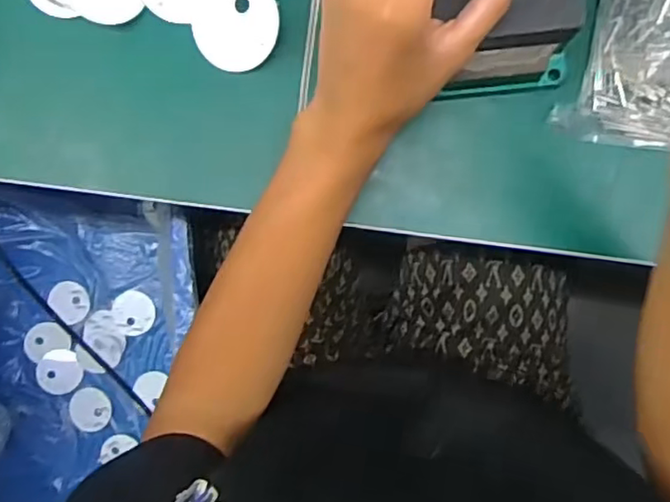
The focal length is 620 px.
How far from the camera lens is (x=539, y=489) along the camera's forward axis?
1.236 ft

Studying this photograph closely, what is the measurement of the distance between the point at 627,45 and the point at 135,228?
65.3 centimetres

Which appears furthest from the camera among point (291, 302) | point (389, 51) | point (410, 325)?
point (410, 325)

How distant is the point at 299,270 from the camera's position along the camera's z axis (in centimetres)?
39.0

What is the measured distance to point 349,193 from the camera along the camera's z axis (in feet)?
1.272

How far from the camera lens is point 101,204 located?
2.779ft

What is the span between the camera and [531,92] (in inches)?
16.08

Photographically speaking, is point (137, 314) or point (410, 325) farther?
point (137, 314)

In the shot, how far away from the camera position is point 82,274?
86.2cm

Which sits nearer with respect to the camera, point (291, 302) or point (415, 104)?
point (415, 104)

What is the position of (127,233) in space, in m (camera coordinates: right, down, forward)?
(-0.292, -0.025, 0.853)

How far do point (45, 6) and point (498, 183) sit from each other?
1.079ft

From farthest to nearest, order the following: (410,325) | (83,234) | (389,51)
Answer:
(83,234)
(410,325)
(389,51)

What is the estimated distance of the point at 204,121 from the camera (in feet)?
1.367

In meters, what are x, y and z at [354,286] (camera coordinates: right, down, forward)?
(0.021, 0.038, 0.664)

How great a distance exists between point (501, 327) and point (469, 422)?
0.137 metres

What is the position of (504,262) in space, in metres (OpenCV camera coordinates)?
(0.146, 0.010, 0.549)

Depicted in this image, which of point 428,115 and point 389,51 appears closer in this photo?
point 389,51

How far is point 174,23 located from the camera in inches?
16.61

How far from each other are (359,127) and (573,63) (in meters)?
0.162

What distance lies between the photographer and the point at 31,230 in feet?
2.673

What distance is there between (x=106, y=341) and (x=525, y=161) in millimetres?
648

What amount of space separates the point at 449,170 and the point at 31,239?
2.070ft
